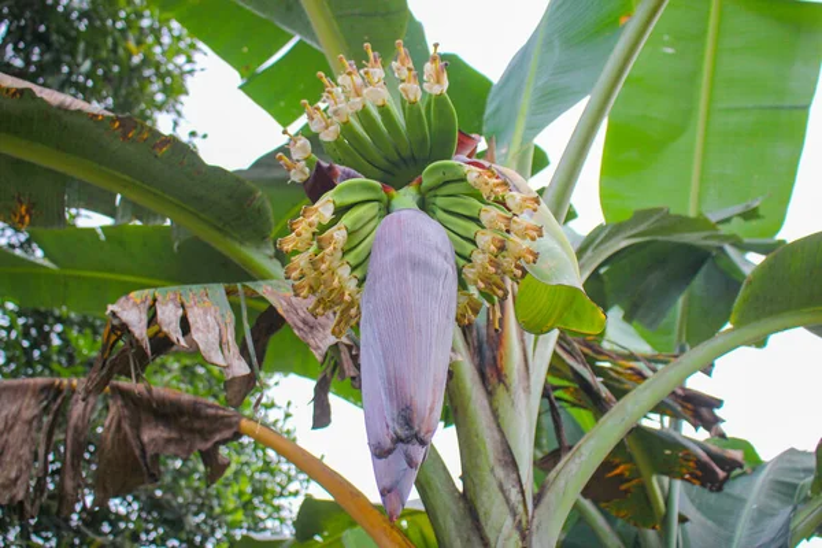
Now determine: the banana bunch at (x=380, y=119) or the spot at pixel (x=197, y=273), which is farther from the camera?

the spot at pixel (x=197, y=273)

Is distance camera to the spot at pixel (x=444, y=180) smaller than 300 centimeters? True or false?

true

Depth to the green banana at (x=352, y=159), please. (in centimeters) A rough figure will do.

134 centimeters

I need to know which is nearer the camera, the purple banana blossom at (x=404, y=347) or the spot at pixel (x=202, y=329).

the purple banana blossom at (x=404, y=347)

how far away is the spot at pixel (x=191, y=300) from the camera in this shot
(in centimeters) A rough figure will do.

137 centimeters

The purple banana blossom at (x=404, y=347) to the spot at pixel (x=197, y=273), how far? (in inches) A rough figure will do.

36 inches

